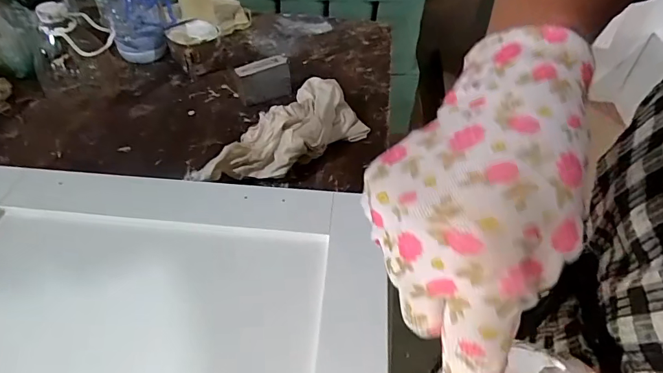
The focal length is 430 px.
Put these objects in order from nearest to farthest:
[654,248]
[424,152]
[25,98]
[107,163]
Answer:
[424,152]
[654,248]
[107,163]
[25,98]

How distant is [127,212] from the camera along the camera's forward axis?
1.124 ft

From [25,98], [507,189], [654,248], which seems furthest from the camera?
[25,98]

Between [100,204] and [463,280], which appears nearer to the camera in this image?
[463,280]

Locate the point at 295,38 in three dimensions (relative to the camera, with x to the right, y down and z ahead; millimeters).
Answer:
(-57, -236, 692)

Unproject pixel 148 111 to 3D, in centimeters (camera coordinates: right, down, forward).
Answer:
(-23.2, -9.5, 55.0)

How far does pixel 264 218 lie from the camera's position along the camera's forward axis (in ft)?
1.120

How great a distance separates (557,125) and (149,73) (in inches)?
22.89

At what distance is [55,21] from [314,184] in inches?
13.62

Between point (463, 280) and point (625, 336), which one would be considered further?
point (625, 336)

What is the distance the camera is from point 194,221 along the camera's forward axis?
339 millimetres

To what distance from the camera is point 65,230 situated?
1.081 feet

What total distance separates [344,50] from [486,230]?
58.4 centimetres

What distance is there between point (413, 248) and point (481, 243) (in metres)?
0.027

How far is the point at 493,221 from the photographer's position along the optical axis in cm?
13.5

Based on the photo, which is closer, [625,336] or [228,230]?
[625,336]

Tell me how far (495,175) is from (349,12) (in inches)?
49.67

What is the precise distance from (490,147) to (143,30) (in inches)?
22.36

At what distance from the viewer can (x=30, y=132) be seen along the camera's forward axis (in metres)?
0.510

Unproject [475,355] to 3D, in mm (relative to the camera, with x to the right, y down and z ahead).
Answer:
(49, 57, 148)

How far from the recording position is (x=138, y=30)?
23.03 inches

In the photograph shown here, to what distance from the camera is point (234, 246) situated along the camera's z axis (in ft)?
1.078

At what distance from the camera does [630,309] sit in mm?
205
